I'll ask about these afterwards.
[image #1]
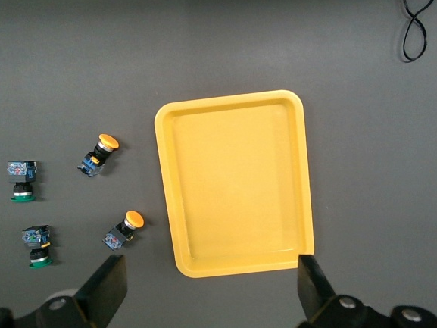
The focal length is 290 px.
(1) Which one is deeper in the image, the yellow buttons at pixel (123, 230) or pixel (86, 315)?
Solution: the yellow buttons at pixel (123, 230)
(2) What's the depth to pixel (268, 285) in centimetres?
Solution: 59.4 centimetres
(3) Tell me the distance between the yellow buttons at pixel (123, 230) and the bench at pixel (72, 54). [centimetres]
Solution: 34.3 centimetres
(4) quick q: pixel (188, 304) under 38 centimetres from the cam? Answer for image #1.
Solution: no
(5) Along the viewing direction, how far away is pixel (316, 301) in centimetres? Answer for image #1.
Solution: 11.6 centimetres
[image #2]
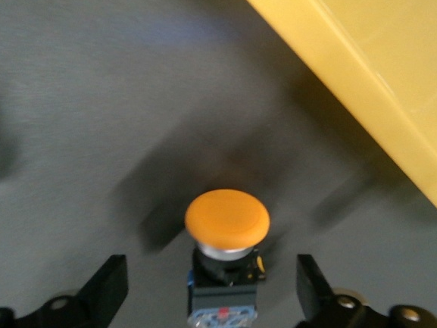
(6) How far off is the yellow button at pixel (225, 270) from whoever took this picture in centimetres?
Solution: 14.2 centimetres
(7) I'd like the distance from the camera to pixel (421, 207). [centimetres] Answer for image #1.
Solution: 55.2 centimetres
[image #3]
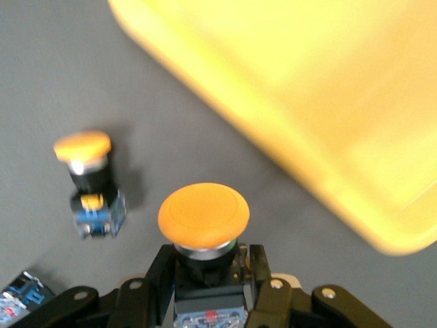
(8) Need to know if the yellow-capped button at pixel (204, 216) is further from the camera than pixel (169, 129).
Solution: no
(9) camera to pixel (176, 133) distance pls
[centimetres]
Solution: 24.1 centimetres
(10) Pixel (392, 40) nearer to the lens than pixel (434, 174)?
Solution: yes
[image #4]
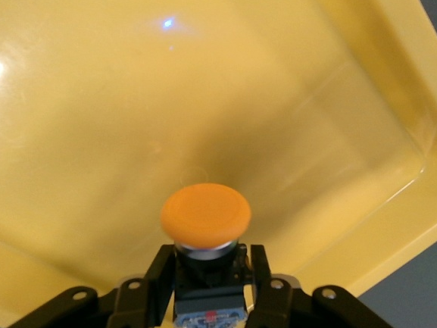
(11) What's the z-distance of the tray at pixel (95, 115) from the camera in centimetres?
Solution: 14.7 centimetres
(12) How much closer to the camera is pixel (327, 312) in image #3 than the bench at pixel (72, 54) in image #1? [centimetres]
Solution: 44.4 centimetres
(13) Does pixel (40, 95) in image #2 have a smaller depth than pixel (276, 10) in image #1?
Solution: yes
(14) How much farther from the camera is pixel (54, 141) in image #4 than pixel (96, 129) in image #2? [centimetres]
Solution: 2.0 centimetres
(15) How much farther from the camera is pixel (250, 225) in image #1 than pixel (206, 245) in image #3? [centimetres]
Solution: 45.2 centimetres
